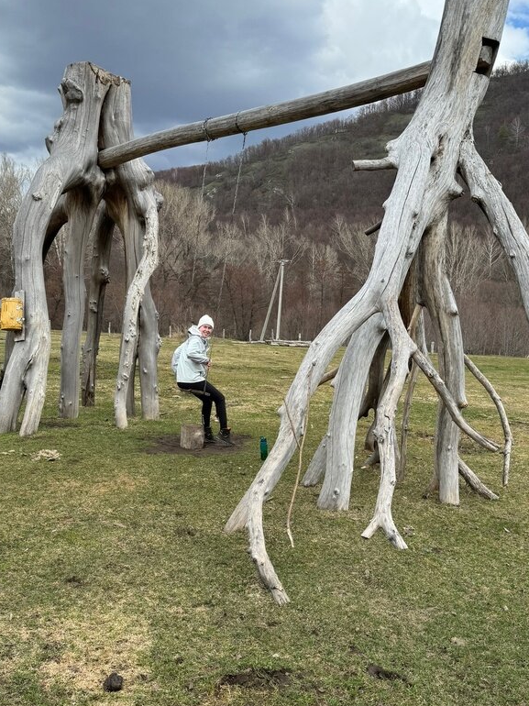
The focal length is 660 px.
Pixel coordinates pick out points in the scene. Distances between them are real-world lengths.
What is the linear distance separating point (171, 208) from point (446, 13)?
44.1m

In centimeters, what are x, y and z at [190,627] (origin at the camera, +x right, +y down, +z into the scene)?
(-39, 145, 337)

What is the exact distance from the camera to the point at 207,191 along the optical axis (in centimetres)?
7111

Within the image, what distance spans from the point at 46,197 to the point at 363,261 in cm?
4235

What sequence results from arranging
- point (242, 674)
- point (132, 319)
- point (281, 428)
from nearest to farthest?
point (242, 674) < point (281, 428) < point (132, 319)

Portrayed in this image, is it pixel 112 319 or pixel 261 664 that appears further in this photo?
pixel 112 319

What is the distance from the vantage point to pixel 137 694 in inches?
109

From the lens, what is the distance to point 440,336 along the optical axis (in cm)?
587

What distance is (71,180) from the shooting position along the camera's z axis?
329 inches

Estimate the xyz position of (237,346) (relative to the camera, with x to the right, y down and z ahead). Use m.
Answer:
(-1.21, -0.29, 29.86)

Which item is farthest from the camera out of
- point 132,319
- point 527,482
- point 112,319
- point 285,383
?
point 112,319

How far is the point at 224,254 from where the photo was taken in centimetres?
5064

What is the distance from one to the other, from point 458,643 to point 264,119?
5471 mm

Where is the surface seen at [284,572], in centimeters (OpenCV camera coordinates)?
(13, 141, 414)

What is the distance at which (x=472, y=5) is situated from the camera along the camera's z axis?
529 centimetres

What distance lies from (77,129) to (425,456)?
599cm

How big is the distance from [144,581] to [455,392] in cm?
331

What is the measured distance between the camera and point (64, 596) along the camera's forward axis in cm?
365

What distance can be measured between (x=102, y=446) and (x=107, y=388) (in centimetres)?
507

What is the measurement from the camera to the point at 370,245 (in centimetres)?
4795

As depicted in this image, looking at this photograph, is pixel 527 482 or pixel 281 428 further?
pixel 527 482

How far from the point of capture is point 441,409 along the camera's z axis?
19.3ft

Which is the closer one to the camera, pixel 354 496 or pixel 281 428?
pixel 281 428
